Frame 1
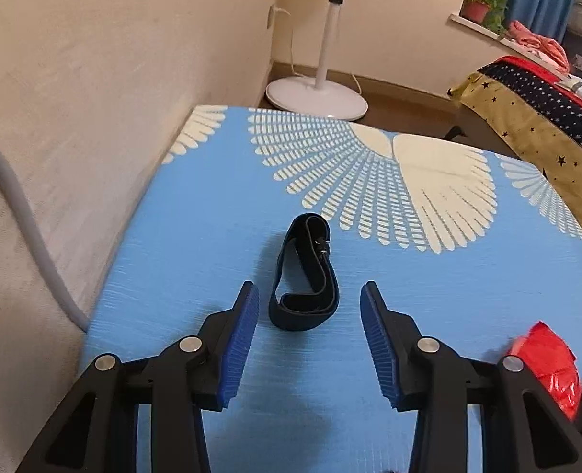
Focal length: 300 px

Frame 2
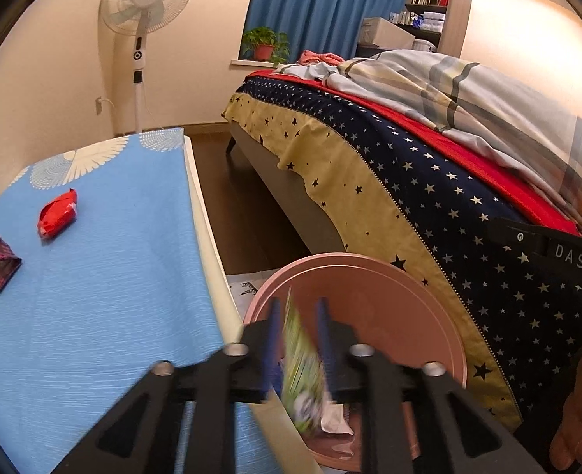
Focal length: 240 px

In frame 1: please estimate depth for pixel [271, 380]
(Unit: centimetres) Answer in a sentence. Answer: The depth of pixel [271, 380] is 13.0 centimeters.
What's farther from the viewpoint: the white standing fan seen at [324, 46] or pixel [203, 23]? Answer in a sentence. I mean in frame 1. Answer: For the white standing fan seen at [324, 46] versus pixel [203, 23], the deeper object is the white standing fan seen at [324, 46].
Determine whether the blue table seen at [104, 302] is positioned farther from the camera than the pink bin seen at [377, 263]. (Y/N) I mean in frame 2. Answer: N
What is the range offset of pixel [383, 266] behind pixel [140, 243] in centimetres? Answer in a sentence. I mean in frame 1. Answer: Pixel [383, 266] sits deeper in the scene than pixel [140, 243], by 2.6 centimeters.
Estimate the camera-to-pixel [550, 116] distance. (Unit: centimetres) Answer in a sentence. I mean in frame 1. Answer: Looking through the camera, pixel [550, 116] is about 45.1 centimeters away.
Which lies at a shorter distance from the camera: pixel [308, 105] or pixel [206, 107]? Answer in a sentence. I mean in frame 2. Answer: In the comparison between pixel [308, 105] and pixel [206, 107], the closer to the camera is pixel [308, 105].
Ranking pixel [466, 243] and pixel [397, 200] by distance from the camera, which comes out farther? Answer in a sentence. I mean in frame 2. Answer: Seen from the camera, of pixel [466, 243] and pixel [397, 200] the further one is pixel [397, 200].
